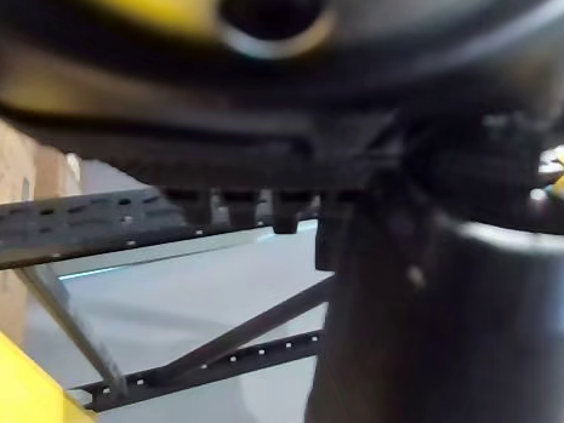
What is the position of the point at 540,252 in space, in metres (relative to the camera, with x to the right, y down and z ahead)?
(0.027, 0.004, 0.039)

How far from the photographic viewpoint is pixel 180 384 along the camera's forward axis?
625mm

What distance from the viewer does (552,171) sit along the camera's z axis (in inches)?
17.53

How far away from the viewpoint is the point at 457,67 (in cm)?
4.6

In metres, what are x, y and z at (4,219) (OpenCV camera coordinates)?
(-0.203, 0.006, 0.259)

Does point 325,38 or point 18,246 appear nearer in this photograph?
point 325,38

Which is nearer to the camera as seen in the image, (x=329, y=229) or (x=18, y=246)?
(x=329, y=229)

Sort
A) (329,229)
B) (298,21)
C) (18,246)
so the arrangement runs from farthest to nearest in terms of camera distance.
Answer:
(18,246)
(329,229)
(298,21)

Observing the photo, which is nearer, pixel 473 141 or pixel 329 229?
pixel 473 141

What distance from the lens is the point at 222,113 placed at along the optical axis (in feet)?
0.158

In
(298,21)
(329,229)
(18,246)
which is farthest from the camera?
(18,246)

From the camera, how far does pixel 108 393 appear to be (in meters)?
0.582

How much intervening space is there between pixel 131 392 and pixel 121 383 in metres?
0.045

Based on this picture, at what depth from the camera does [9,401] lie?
298mm

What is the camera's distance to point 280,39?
1.80 inches

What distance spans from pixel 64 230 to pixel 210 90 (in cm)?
26.7

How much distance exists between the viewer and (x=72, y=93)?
0.151 ft

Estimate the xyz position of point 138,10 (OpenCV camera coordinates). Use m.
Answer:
(-0.016, -0.022, 0.043)

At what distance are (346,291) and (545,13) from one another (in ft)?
0.134

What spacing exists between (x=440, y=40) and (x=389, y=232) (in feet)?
0.074

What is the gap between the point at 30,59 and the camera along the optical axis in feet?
0.146

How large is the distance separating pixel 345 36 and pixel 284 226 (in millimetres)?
70

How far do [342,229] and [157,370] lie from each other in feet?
2.112
